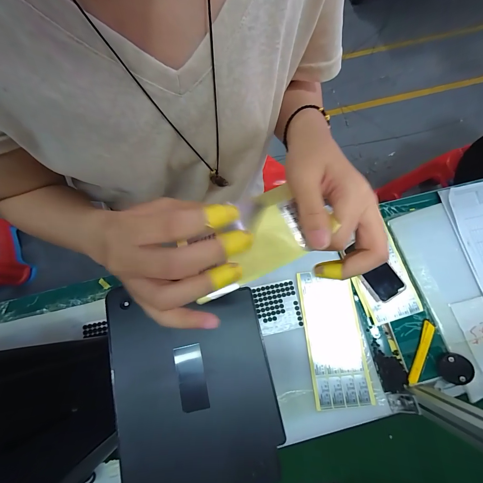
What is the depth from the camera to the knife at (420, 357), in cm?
55.6
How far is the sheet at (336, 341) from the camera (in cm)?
56.5
